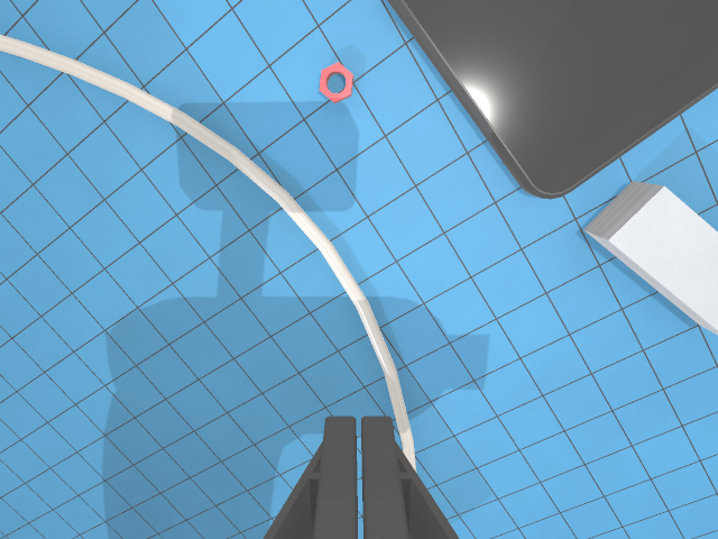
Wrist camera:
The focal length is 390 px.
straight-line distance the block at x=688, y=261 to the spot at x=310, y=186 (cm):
11.8
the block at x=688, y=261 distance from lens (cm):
12.2
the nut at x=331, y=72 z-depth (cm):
11.7
